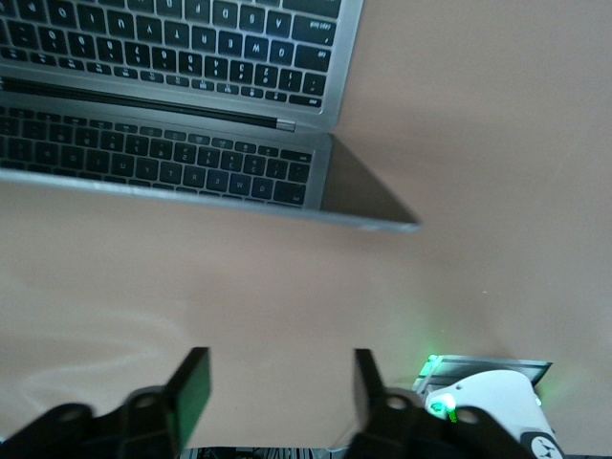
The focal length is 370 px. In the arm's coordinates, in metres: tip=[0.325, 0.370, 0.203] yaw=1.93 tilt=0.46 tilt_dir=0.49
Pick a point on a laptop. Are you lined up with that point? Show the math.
Laptop: at (192, 100)
Going straight down, the gripper lands at: (278, 172)
Gap right in the picture ≈ -0.065 m
Gap up in the picture ≈ 0.068 m
Picture right, in the arm's axes = (cos(yaw), sin(yaw)) = (cos(1.93), sin(1.93)) = (-0.352, 0.936)
Picture up, in the arm's axes = (-sin(yaw), cos(yaw)) = (-0.936, -0.352)
Move = gap right × picture right + gap up × picture up = -0.065 × (-0.352, 0.936) + 0.068 × (-0.936, -0.352) = (-0.041, -0.085) m
New position = tip + move = (0.325, 0.370) + (-0.041, -0.085) = (0.284, 0.285) m
Distance to move = √((-0.041)² + (-0.085)²) = 0.094 m
Lined up (within 0.02 m)? 0.094 ≥ 0.02, so no
